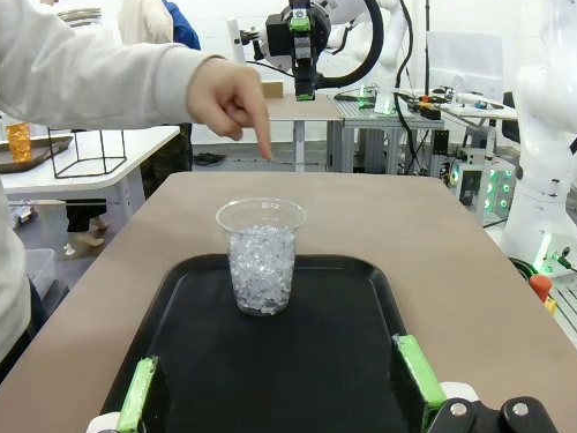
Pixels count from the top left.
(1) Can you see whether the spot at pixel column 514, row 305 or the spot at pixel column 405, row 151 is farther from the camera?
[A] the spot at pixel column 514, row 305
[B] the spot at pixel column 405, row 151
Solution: [B]
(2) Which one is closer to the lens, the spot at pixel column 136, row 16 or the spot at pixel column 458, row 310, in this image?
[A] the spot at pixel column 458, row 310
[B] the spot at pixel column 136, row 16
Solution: [A]
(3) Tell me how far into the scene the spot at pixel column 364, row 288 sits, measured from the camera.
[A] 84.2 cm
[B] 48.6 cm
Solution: [B]
